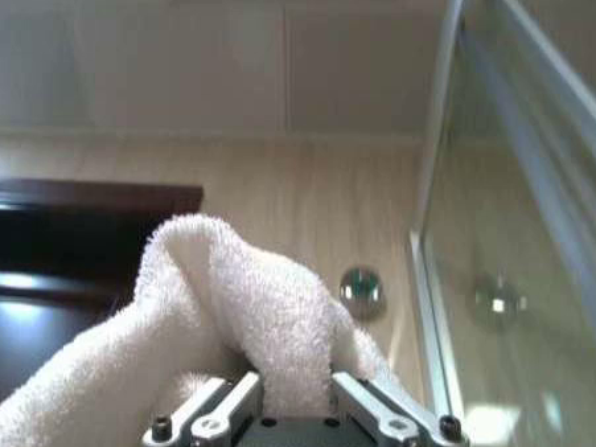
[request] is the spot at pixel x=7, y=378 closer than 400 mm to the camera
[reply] no
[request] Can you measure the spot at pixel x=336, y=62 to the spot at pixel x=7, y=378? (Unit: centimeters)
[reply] 103.8 cm
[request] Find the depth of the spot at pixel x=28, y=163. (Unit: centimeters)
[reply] 130.9 cm
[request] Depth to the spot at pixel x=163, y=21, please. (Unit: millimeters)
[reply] 1220 mm
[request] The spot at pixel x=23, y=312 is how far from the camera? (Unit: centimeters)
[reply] 107.2 cm
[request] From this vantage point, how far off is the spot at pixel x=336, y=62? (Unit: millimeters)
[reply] 1233 mm
